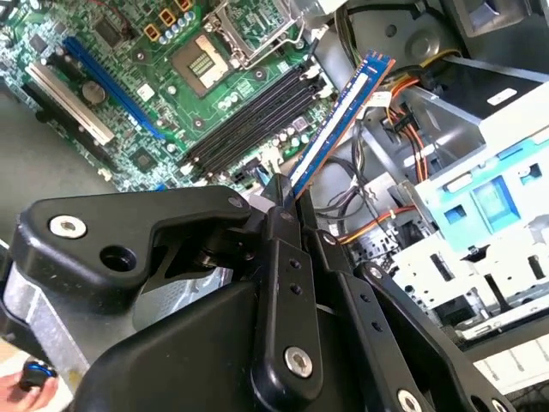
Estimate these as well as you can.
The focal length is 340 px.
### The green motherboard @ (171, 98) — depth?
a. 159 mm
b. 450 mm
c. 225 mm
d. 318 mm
d

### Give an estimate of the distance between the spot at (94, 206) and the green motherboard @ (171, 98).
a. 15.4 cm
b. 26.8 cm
b

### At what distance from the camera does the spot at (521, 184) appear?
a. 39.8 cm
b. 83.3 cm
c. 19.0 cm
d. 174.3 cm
c

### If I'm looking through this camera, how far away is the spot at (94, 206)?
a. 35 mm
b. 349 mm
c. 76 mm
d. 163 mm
c

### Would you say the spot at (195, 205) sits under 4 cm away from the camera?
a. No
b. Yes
a

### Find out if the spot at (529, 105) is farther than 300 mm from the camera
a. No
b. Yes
a

